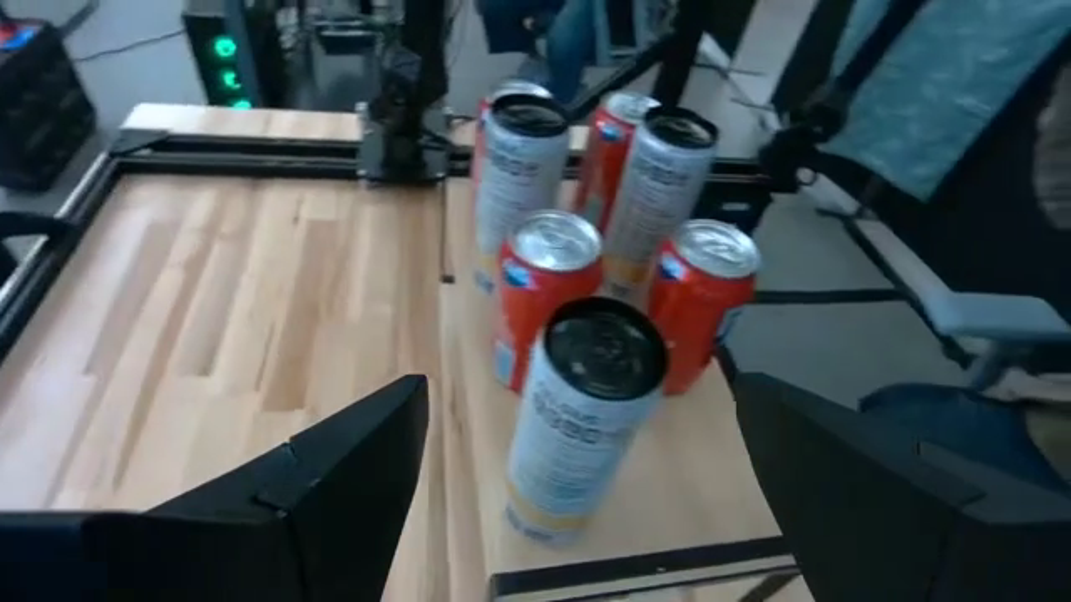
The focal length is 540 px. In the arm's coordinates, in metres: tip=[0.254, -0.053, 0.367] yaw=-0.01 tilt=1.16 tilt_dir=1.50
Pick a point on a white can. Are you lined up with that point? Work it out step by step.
White can: pixel (526, 153)
Where the gripper would land if it went straight down: below the image
Error right in the image ≈ -0.008 m
Error up in the image ≈ 0.248 m
Image right, in the arm's axes = (cos(yaw), sin(yaw)) = (cos(-0.01), sin(-0.01)) = (1.000, -0.010)
Image up, in the arm's axes = (-sin(yaw), cos(yaw)) = (0.010, 1.000)
Move = error right × image right + error up × image up = -0.008 × (1.000, -0.010) + 0.248 × (0.010, 1.000) = (-0.006, 0.248) m
New position = tip + move = (0.254, -0.053) + (-0.006, 0.248) = (0.248, 0.195) m
Distance to move = √((-0.006)² + 0.248²) = 0.248 m
Lined up (within 0.02 m)? 0.248 ≥ 0.02, so no
